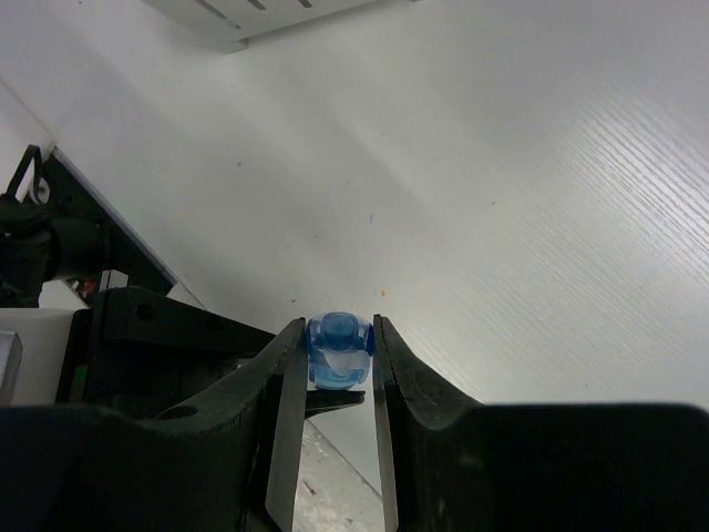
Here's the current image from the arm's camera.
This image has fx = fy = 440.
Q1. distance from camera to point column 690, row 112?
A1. Point column 690, row 112 sits about 29.7 centimeters away.

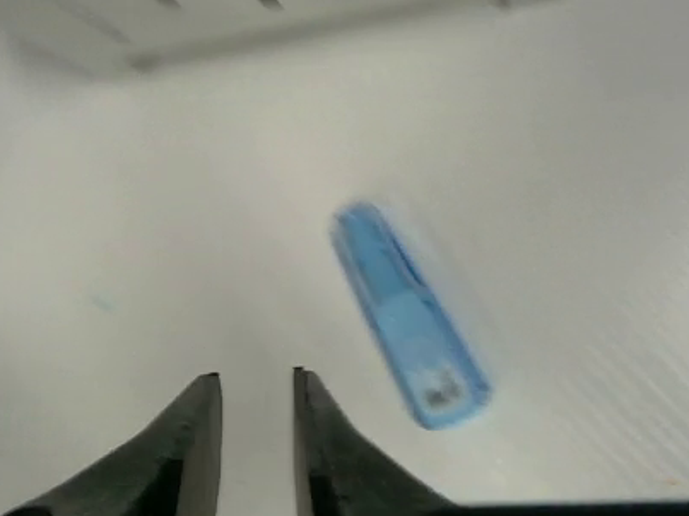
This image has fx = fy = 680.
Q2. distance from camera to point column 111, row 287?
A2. Point column 111, row 287 sits about 29.8 centimeters away.

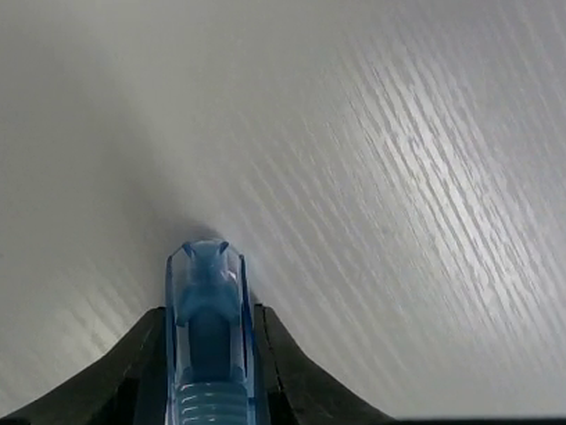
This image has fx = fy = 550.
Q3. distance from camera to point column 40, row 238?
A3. Point column 40, row 238 sits about 14.5 centimeters away.

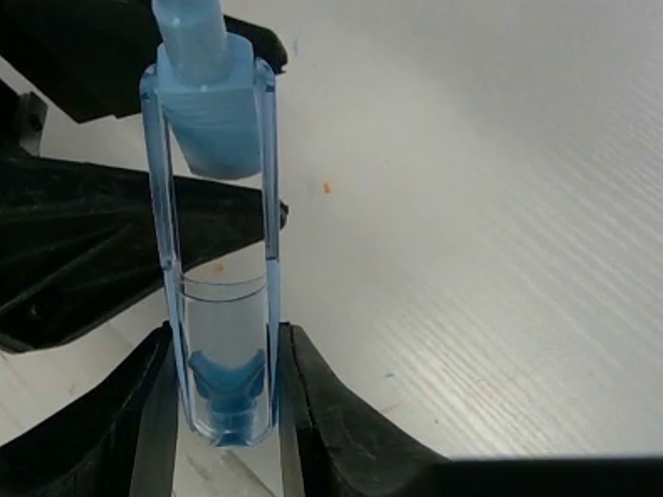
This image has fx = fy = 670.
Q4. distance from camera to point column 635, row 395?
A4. Point column 635, row 395 sits about 27.6 centimeters away.

